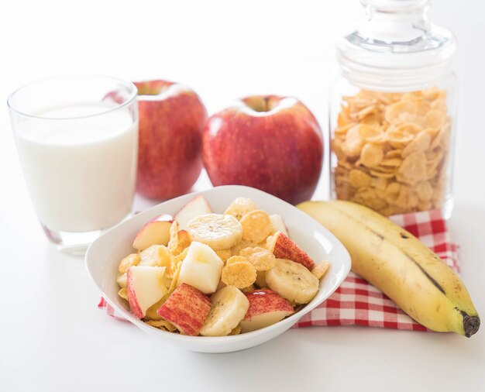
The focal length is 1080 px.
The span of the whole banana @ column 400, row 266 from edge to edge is 0.037m.
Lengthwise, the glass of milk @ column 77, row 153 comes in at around 0.117m.
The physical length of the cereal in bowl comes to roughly 0.119m.
